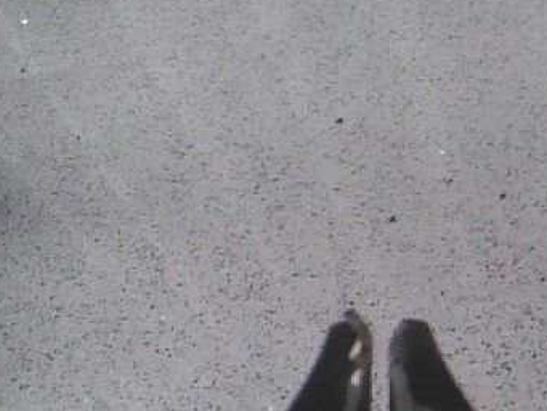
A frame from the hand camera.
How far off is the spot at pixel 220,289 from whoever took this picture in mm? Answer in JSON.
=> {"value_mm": 425}
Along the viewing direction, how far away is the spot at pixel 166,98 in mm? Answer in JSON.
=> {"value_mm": 558}
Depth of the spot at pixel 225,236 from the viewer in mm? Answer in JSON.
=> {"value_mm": 450}
